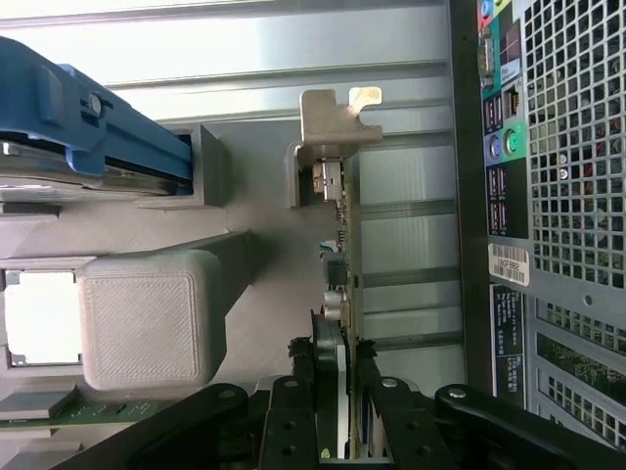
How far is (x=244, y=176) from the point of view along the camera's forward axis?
0.720 ft

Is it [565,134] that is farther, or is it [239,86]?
[239,86]

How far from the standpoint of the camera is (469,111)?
20.3 centimetres

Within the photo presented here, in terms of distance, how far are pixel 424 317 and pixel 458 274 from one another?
0.107 feet

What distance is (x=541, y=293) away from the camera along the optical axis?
167mm

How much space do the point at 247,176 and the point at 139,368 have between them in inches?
6.00

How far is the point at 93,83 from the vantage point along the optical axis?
3.87 inches

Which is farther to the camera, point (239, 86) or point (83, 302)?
point (239, 86)

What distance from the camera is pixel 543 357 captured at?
0.662 ft

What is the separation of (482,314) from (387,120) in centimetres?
12.2

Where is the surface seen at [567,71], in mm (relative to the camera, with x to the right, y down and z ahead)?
(95, -62, 141)

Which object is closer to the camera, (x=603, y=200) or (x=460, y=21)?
(x=603, y=200)

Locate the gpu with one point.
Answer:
[343, 245]

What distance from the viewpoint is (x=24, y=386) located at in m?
0.218

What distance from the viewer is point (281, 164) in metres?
0.219

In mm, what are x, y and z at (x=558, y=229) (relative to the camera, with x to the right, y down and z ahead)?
(99, -4, 153)

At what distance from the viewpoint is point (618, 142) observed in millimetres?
122

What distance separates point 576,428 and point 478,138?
14.9 cm
